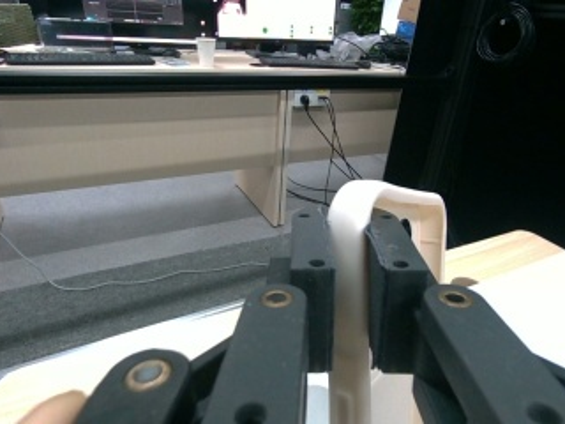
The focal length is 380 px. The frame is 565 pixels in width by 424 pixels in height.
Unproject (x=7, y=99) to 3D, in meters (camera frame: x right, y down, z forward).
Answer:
(-0.818, -0.336, 1.201)

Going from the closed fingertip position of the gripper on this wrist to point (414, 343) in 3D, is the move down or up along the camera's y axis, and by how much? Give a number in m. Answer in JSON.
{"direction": "down", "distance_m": 0.020}

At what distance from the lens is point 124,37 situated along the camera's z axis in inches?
62.04

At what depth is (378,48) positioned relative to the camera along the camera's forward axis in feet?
6.189

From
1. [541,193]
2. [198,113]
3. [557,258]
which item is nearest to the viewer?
[557,258]

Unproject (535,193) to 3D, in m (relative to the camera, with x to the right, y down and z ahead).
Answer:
(0.812, -0.060, 1.166)

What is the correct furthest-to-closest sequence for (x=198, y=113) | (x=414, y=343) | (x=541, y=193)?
(x=198, y=113), (x=541, y=193), (x=414, y=343)

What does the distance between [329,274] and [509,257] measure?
0.620 meters

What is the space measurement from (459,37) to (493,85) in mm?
202

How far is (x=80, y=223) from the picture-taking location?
72.21 inches

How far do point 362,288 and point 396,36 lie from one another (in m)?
2.238

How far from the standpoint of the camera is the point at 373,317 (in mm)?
86

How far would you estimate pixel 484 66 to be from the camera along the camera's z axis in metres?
1.261

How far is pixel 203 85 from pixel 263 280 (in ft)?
2.606

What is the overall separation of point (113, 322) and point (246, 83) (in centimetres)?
89.3

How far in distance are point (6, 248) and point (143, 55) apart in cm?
96.4

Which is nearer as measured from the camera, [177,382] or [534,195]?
[177,382]

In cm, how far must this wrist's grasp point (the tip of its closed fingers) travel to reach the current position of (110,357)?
36.3

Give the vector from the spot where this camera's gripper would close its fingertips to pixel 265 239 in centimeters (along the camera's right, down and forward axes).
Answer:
(-9.3, 12.0, 168.6)

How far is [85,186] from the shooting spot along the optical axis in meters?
1.414

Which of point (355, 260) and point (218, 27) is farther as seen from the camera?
point (218, 27)

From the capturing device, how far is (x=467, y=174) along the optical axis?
4.583ft

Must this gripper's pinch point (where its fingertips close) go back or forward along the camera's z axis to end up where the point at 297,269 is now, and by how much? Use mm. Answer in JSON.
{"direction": "back", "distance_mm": 33}

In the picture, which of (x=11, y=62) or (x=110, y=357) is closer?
(x=110, y=357)

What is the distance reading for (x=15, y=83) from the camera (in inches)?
35.61

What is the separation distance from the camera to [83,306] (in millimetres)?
1378

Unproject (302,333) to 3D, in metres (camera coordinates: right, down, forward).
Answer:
(0.003, 0.020, 0.063)
